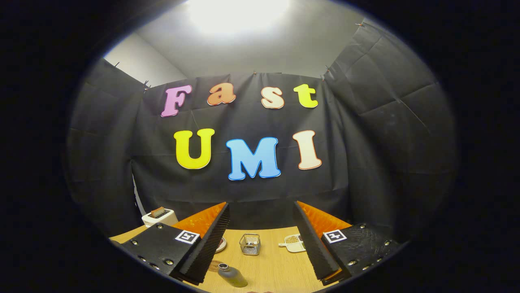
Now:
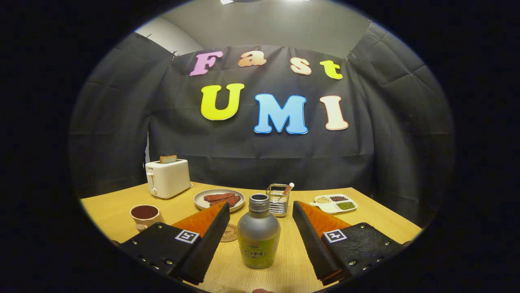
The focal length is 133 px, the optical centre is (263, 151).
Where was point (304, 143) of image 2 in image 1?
[278, 185]
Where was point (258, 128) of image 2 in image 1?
[232, 176]
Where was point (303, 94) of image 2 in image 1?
[275, 134]
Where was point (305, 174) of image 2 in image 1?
[280, 213]
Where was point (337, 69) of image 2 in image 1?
[312, 94]
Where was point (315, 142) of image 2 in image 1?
[288, 182]
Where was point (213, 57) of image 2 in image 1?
[182, 94]
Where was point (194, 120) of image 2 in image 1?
[172, 167]
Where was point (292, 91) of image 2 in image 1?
[263, 131]
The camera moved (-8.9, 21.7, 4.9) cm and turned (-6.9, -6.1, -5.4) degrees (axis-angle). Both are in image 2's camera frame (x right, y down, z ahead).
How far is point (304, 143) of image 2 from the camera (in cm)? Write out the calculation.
Same point in image 1: (278, 185)
Lens distortion: too large to triangulate
Depth by eye ≈ 77.2 cm
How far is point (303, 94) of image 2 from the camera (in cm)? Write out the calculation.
Same point in image 1: (275, 134)
Lens distortion: too large to triangulate
Depth by eye ≈ 79.2 cm
